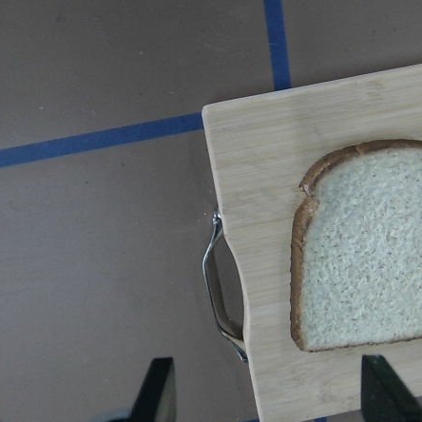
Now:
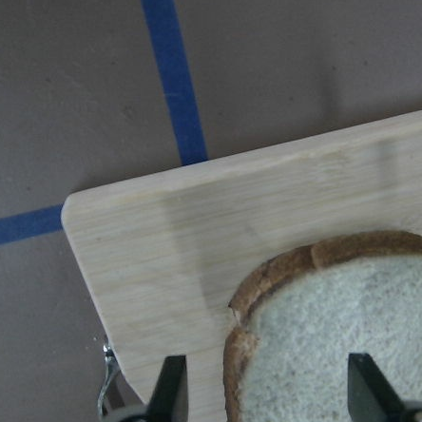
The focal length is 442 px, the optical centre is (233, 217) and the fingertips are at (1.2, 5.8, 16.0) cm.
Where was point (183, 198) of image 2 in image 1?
[277, 105]
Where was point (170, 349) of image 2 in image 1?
[258, 216]
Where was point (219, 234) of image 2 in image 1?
[297, 132]
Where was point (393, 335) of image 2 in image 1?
[411, 213]
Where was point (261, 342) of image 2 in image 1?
[321, 206]
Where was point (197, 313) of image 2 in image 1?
[278, 190]
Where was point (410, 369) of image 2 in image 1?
out of view
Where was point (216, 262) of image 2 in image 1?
[293, 153]
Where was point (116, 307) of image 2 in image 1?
[228, 179]
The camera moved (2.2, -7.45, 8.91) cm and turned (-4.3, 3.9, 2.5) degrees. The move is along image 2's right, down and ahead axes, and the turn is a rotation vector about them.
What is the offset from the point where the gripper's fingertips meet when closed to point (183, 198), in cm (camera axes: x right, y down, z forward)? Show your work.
Match in image 1: (277, 105)
Lens distortion: small
Corrected for the turn = (277, 105) rotated by (4.3, -3.9, -2.5) degrees = (242, 68)
Disparity in y = 68 − 198 = -130 px
Pixels from centre = 68 − 217 = -149 px
Depth = (focal length × move down − pixels from centre × move ahead) / disparity = (442 × (-7.45) − (-149) × 8.91) / (-130) = (-3292.9 − (-1327.59)) / (-130) = -1965.31 / (-130) = 15.1 cm
Right of the camera = (x − centre x) × depth / focal length = (183 − 233) × 15.1 / 442 = -1.7 cm
Down from the camera = (y − centre y) × depth / focal length = (198 − 217) × 15.1 / 442 = -0.6 cm
Offset = (right, down, depth) − fingertips = (-1.7, -0.6, 15.1) − (1.2, 5.8, 16.0) = (-2.9, -6.4, -0.9) cm
Would closing now pinch that exact spot? no
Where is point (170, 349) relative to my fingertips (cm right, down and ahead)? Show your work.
Match in image 1: (258, 216)
Lens distortion: small
Corrected for the turn = (258, 216) rotated by (4.3, -3.9, -2.5) degrees = (227, 182)
Disparity in y = 182 − 349 = -167 px
Pixels from centre = 182 − 217 = -35 px
Depth = (focal length × move down − pixels from centre × move ahead) / disparity = (442 × (-7.45) − (-35) × 8.91) / (-167) = (-3292.9 − (-311.85)) / (-167) = -2981.05 / (-167) = 17.9 cm
Right of the camera = (x − centre x) × depth / focal length = (170 − 233) × 17.9 / 442 = -2.6 cm
Down from the camera = (y − centre y) × depth / focal length = (349 − 217) × 17.9 / 442 = 5.3 cm
Offset = (right, down, depth) − fingertips = (-2.6, 5.3, 17.9) − (1.2, 5.8, 16.0) = (-3.8, -0.5, 1.9) cm
Would closing now pinch that exact spot? no
